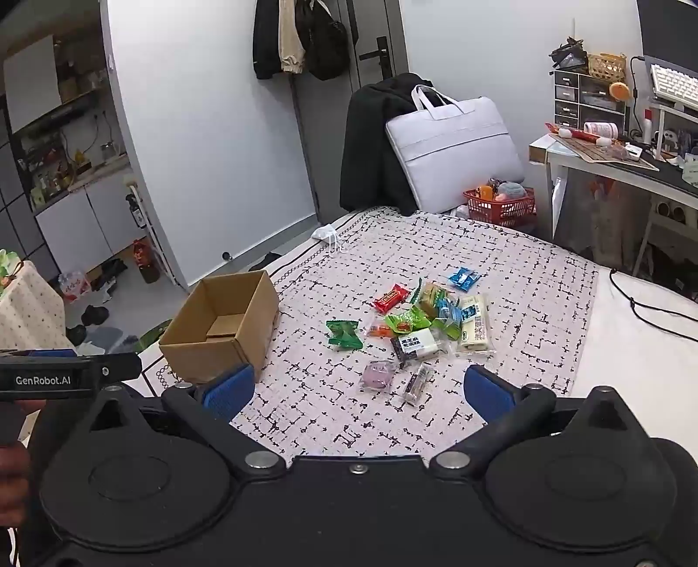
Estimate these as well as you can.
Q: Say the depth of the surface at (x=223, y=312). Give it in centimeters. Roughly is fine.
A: 66
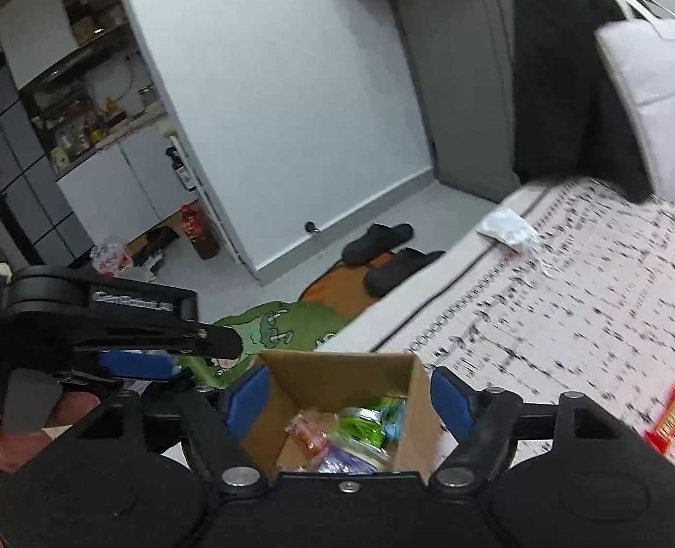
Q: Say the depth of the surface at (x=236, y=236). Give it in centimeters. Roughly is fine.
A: 132
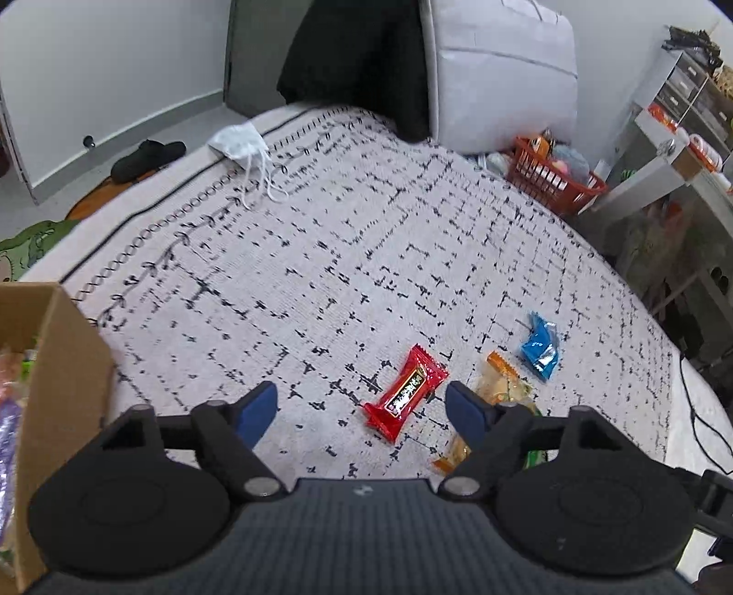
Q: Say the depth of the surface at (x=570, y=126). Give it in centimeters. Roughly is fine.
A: 52
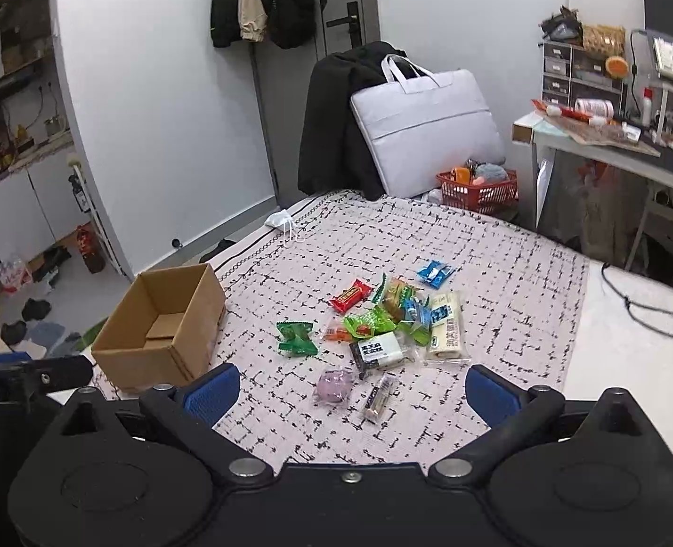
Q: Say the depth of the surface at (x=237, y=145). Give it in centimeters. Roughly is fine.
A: 172
